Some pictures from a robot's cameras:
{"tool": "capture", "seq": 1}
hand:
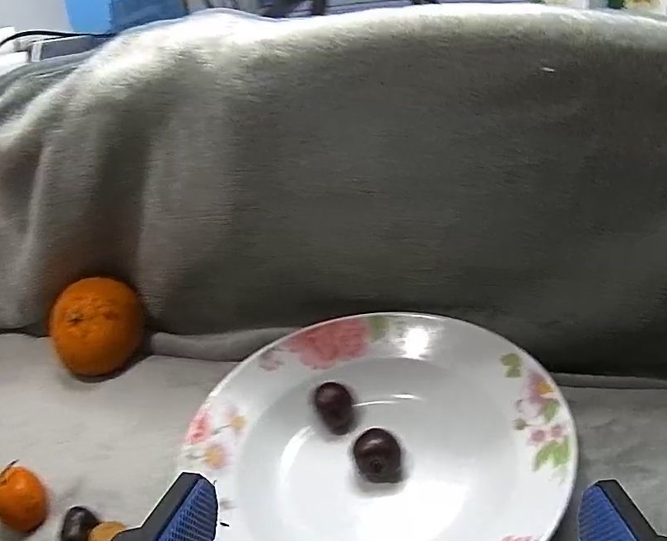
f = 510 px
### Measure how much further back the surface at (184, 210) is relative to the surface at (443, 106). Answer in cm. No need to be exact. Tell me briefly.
7 centimeters.

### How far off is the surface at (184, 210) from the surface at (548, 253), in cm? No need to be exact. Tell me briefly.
Best guess: 20 centimeters.

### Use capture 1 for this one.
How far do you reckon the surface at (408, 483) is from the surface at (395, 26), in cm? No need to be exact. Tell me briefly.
Approximately 21 centimeters.

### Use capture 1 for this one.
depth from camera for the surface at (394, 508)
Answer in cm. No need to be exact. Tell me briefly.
21 centimeters, roughly.

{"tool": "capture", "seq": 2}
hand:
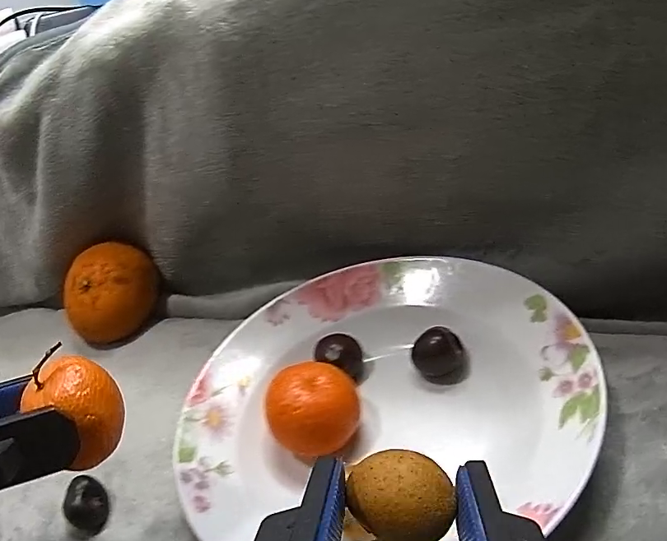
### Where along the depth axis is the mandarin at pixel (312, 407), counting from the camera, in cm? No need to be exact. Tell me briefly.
That's 20 centimeters.

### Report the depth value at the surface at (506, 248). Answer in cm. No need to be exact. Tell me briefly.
Looks like 24 centimeters.

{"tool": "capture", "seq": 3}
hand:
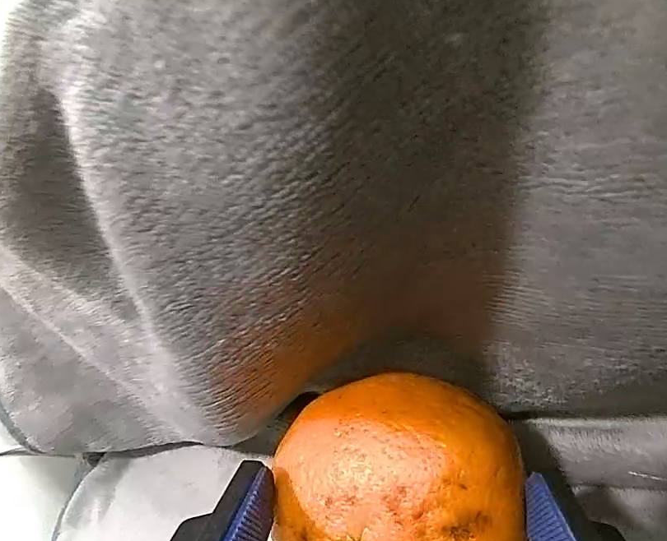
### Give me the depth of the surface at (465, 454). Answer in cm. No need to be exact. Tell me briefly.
Maybe 11 centimeters.

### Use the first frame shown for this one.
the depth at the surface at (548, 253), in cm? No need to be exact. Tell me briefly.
23 centimeters, roughly.

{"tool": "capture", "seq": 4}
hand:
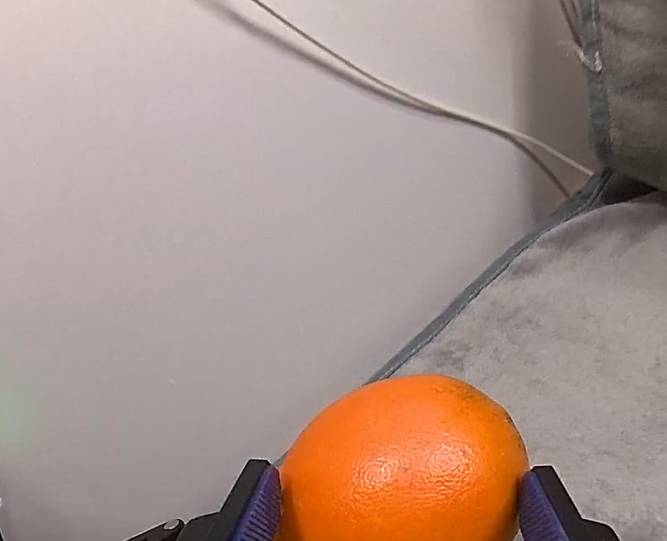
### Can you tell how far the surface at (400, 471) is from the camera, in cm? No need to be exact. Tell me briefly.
I'd estimate 10 centimeters.

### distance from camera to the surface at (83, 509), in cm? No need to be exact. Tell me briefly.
It's roughly 26 centimeters from the lens.

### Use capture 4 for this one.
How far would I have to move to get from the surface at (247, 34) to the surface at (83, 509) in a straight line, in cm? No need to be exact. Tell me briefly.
About 28 centimeters.

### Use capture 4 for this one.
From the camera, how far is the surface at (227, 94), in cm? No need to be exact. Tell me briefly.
About 23 centimeters.

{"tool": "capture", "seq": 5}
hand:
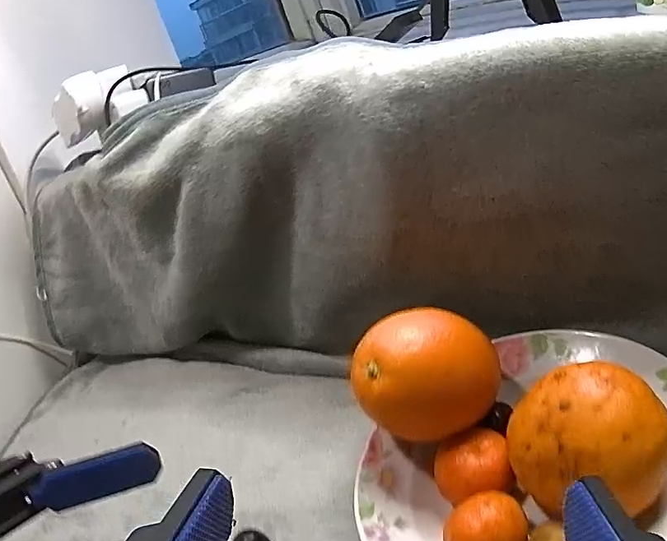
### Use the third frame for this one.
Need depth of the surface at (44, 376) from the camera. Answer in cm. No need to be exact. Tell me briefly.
Looks like 23 centimeters.

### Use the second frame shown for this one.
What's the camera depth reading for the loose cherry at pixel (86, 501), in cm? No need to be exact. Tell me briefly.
I'd say 21 centimeters.

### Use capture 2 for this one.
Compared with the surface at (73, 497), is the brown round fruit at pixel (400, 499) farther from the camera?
No

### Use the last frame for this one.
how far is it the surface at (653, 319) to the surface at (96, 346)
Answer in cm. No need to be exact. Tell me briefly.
The distance is about 49 centimeters.

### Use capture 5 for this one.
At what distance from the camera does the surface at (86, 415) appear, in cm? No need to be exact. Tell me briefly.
44 centimeters.

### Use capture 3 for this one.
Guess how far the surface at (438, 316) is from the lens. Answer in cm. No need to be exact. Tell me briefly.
12 centimeters, roughly.

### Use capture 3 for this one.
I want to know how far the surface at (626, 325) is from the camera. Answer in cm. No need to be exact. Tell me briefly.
9 centimeters or so.

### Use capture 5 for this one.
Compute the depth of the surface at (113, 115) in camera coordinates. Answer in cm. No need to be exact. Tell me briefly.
It's roughly 38 centimeters from the lens.

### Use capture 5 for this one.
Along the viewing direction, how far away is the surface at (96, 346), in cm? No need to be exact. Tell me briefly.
Roughly 49 centimeters from the viewpoint.

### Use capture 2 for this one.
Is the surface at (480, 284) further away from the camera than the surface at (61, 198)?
No

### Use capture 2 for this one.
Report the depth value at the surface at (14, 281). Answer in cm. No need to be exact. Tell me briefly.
Roughly 41 centimeters.

